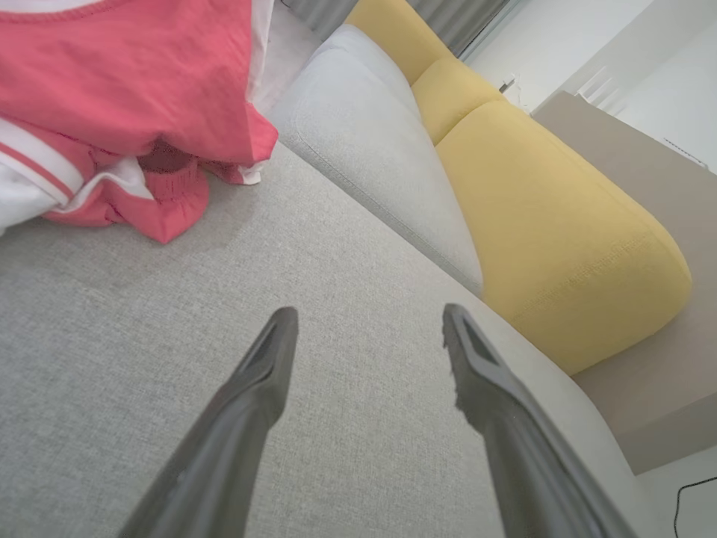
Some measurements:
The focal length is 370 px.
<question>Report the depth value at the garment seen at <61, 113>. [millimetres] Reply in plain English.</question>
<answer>In camera coordinates, the garment seen at <61, 113> has a depth of 164 millimetres.</answer>
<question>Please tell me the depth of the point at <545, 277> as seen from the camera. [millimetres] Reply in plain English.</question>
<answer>The distance between the lens and the point at <545, 277> is 768 millimetres.</answer>
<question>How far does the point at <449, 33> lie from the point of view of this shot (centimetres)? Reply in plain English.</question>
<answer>The point at <449, 33> lies at roughly 323.8 centimetres from the camera.</answer>
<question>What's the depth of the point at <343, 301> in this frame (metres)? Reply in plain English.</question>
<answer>The camera is separated from the point at <343, 301> by 0.309 metres.</answer>
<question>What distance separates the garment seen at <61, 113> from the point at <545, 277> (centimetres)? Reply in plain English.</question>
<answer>The garment seen at <61, 113> and the point at <545, 277> sit about 81.0 centimetres from each other.</answer>
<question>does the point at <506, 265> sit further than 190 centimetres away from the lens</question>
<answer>no</answer>
